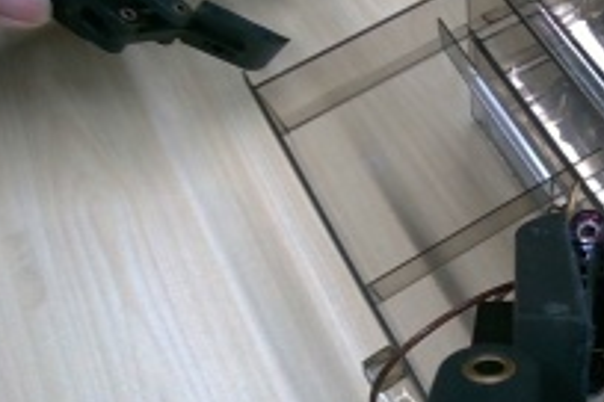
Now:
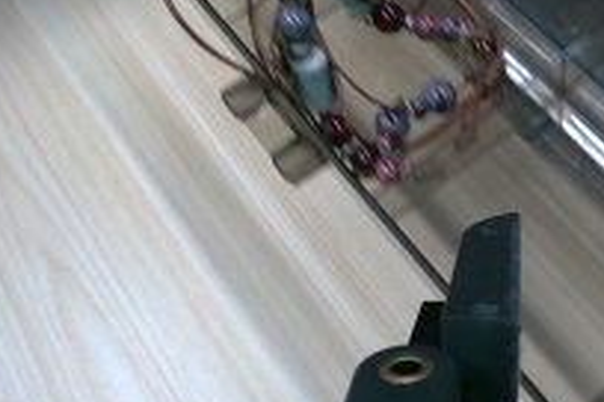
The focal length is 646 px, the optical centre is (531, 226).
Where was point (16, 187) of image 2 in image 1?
[140, 325]
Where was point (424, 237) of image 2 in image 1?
out of view
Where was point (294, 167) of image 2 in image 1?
out of view
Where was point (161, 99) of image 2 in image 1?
[278, 245]
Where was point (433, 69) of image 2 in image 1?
hidden
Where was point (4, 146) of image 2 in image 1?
[132, 279]
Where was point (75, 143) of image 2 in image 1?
[196, 284]
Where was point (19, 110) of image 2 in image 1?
[148, 242]
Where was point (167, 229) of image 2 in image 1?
[273, 389]
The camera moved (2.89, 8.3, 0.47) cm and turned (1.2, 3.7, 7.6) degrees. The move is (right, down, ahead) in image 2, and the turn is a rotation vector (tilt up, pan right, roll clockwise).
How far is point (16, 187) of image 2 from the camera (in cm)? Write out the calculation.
Match in image 1: (140, 325)
Lens distortion: too large to triangulate
Depth by eye ≈ 24.6 cm
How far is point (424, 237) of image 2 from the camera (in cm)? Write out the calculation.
Match in image 1: out of view, so can't triangulate
Depth by eye ≈ 24.4 cm
